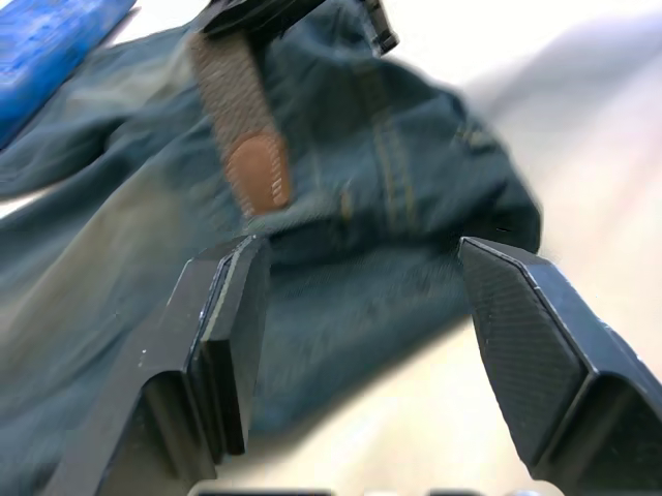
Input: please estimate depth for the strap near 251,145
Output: It's roughly 20.2 centimetres from the lens.
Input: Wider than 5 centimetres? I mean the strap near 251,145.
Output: No
